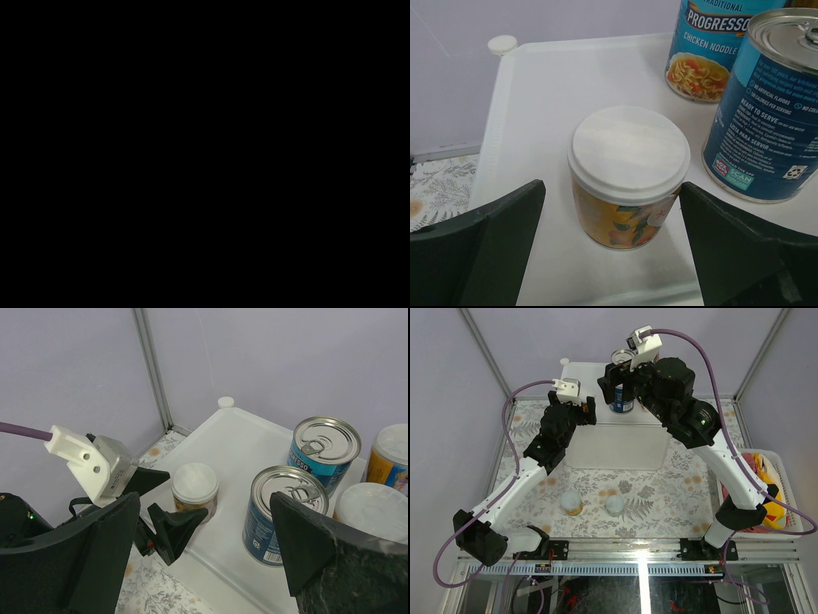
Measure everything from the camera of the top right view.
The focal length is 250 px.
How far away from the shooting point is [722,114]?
177 mm

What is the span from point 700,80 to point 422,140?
63.5 cm

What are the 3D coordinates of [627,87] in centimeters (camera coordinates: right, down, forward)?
(1.3, -7.6, 27.5)

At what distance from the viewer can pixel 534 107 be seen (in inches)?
9.73

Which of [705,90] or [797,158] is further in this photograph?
[705,90]

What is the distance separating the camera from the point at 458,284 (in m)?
0.071

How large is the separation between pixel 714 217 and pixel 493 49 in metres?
0.314

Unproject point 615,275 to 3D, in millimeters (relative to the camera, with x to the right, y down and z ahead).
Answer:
(0, 75, 155)

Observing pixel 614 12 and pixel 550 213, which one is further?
pixel 614 12

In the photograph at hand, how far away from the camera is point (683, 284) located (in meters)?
0.149

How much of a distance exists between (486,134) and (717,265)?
20.8 cm

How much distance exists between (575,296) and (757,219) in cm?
11.2

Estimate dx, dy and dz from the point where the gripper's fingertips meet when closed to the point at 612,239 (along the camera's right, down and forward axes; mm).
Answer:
(2, 33, 5)

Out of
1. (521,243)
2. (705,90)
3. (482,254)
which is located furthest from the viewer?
(705,90)

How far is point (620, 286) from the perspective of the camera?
0.151m

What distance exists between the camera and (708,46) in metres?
0.215

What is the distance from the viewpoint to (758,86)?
139 millimetres

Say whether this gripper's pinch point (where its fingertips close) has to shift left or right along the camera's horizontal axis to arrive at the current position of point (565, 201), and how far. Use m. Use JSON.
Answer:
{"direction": "left", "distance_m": 0.034}

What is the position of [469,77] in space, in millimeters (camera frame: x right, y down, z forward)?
(-283, -153, 476)

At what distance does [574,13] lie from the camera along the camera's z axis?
0.424m

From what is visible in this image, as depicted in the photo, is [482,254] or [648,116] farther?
[648,116]

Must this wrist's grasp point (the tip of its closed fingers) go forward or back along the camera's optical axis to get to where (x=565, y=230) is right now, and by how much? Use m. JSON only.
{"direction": "forward", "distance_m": 0.024}

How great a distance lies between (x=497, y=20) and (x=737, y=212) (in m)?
0.466

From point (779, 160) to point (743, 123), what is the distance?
0.033 metres

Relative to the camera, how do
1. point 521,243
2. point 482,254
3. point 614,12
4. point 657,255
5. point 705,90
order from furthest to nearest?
point 614,12, point 705,90, point 657,255, point 521,243, point 482,254

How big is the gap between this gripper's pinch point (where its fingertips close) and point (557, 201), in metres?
0.057

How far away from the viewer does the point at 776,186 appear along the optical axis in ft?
0.572
